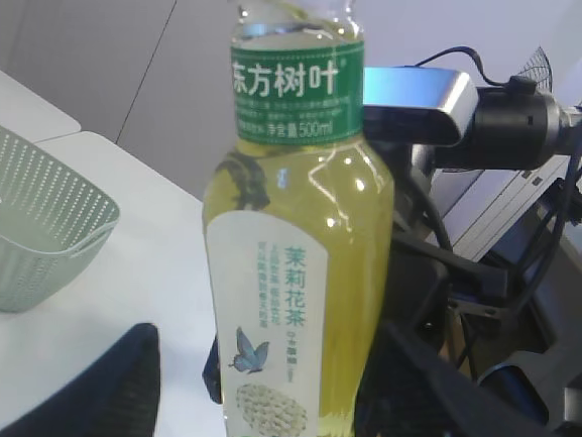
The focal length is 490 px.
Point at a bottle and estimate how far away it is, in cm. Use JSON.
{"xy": [289, 303], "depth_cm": 17.5}
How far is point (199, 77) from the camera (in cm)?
125.1
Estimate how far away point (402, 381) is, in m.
0.100
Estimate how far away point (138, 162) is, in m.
0.852
